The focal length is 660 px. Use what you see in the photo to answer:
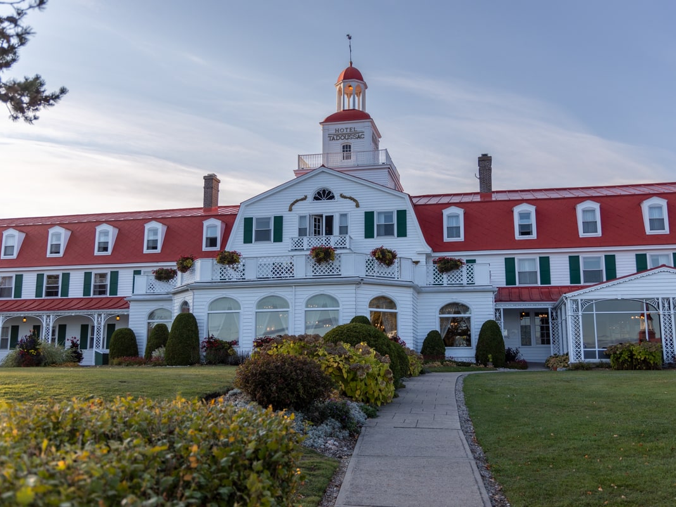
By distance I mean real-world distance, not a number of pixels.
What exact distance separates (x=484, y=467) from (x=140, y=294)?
23.6m

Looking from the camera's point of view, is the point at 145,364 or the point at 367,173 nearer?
the point at 145,364

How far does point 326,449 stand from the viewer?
8.87m

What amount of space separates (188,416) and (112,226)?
1252 inches

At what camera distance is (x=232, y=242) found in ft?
97.6

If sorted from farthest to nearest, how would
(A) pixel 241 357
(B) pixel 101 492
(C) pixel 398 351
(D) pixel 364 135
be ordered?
(D) pixel 364 135
(A) pixel 241 357
(C) pixel 398 351
(B) pixel 101 492

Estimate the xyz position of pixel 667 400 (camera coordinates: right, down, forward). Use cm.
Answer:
(581, 260, 1155)

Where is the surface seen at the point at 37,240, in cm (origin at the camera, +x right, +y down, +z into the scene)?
(-1592, -69, 3524)

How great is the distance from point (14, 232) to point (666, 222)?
105 feet

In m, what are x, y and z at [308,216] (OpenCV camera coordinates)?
(-1.31, -1.63, 29.10)

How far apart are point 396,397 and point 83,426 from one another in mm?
10259

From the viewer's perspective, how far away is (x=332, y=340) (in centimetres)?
1529

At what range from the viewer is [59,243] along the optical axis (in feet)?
114

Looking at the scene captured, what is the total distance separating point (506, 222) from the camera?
3039cm

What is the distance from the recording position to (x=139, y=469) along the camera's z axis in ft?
11.4

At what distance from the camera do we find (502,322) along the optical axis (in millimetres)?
26736

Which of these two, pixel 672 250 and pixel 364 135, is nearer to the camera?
pixel 672 250

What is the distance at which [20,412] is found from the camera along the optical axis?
15.1 ft

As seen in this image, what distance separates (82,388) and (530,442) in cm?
769

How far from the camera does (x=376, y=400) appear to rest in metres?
12.4

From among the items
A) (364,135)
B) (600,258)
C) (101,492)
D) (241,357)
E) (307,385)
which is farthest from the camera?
(364,135)

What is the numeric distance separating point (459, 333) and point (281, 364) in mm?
16819

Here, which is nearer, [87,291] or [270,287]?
[270,287]
